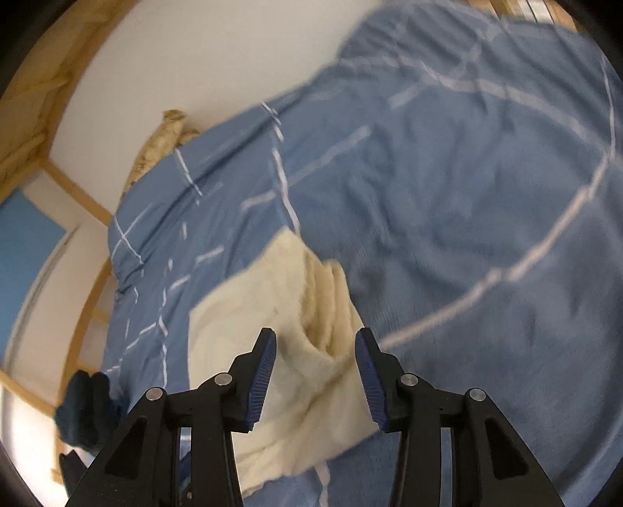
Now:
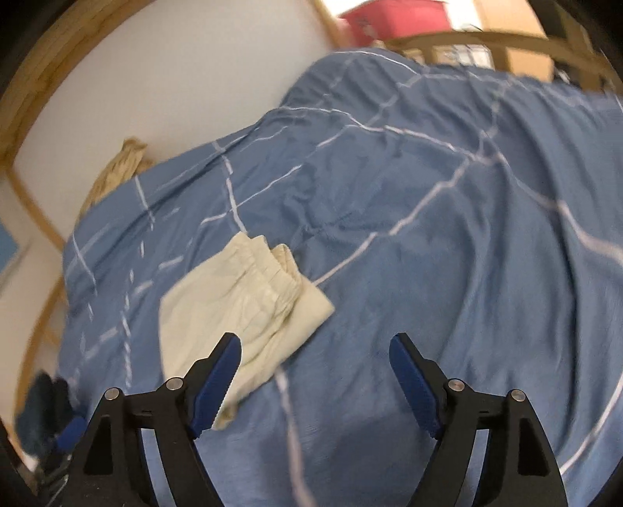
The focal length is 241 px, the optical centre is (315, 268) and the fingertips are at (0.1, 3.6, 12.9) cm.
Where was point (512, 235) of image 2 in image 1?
out of view
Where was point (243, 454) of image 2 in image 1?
out of view
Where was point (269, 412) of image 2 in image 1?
[303, 502]
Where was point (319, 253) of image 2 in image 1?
[402, 289]
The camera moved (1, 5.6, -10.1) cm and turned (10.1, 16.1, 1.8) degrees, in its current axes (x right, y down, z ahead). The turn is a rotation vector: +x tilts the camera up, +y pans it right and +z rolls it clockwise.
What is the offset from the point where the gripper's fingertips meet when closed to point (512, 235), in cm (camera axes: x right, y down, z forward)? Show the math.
Same point in image 1: out of view, so can't triangulate
Depth by eye ≈ 13.7 cm
Right of the camera ≈ 15.1 cm
Down from the camera ≈ -2.5 cm
Offset = (right, down, depth) − fingertips = (15.1, -2.5, 13.7) − (0.1, 3.6, 12.9) = (15.0, -6.1, 0.8) cm
Between the fingers? no
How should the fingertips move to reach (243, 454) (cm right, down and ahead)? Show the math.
Same point in image 1: out of view, so can't triangulate
Depth by eye ≈ 14.8 cm
Right of the camera ≈ -5.9 cm
Down from the camera ≈ 15.4 cm
Offset = (right, down, depth) − fingertips = (-5.9, 15.4, 14.8) − (0.1, 3.6, 12.9) = (-6.0, 11.8, 1.9) cm
Between the fingers? no
